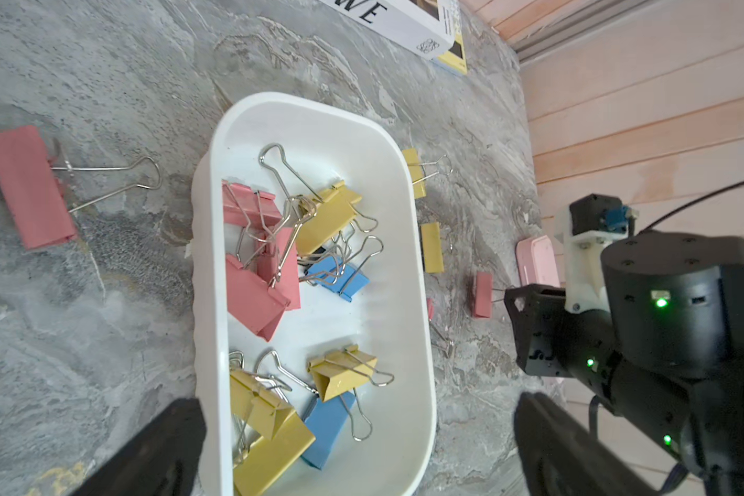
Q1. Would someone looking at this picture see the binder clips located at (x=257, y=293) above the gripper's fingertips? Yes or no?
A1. yes

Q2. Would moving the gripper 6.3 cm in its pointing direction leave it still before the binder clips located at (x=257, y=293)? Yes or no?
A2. yes

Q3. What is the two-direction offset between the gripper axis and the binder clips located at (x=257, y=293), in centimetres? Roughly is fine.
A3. left: 6 cm; down: 5 cm

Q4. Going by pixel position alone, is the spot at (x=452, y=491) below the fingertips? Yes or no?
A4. yes

